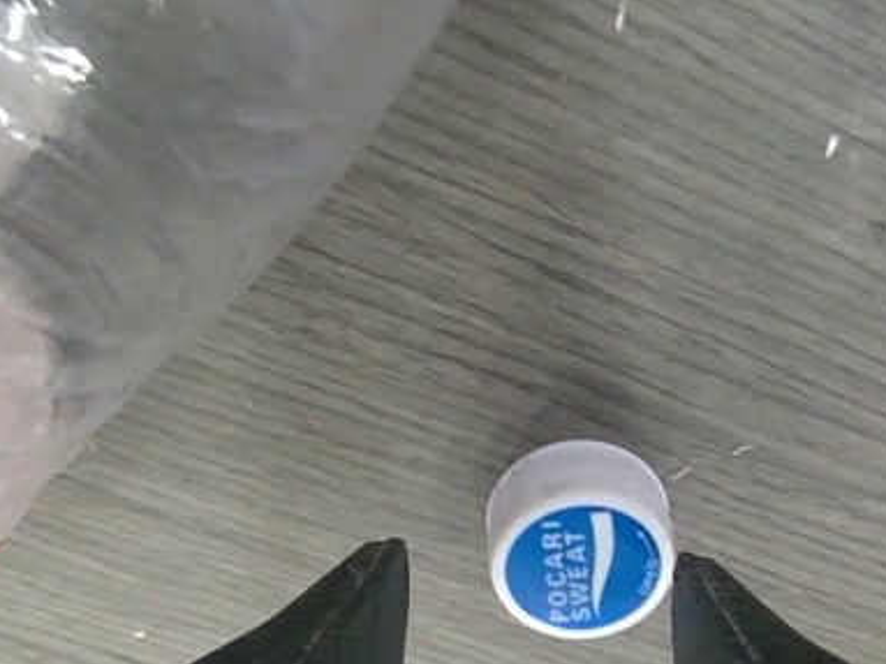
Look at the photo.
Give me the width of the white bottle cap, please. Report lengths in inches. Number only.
1.2
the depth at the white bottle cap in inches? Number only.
6.2
